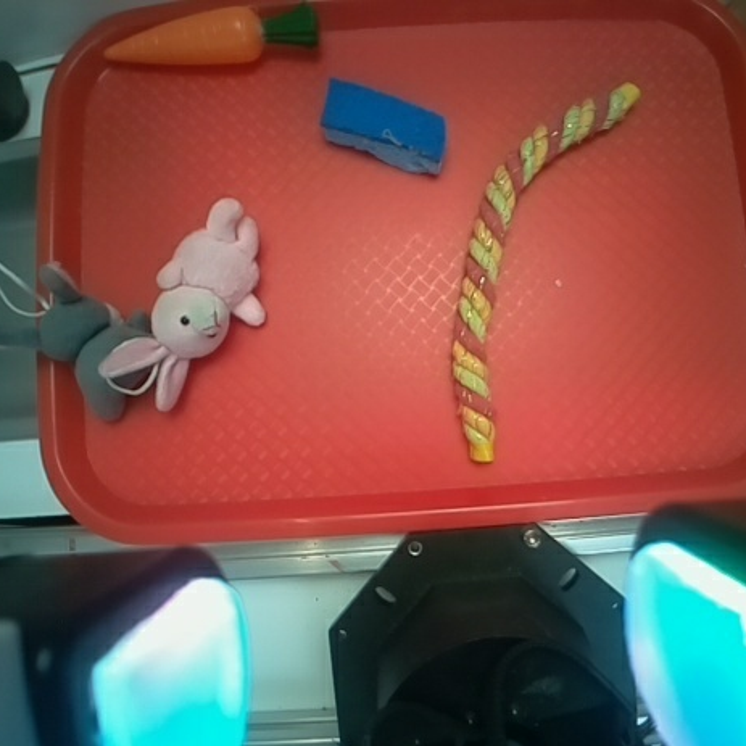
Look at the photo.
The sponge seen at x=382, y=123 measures 3.4 cm across.
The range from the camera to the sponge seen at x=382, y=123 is 27.7 cm.
